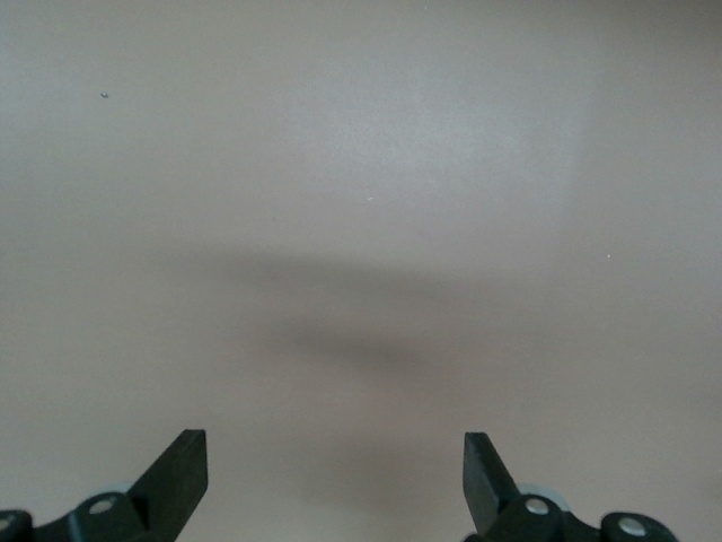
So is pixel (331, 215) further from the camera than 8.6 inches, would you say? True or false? True
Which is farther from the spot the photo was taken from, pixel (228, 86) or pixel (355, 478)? Pixel (355, 478)
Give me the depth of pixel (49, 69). Roughly 18.4 inches
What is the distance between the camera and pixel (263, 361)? Roughly 20.4 inches
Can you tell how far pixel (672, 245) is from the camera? Roughly 18.7 inches
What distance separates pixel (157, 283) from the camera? Roughly 19.9 inches
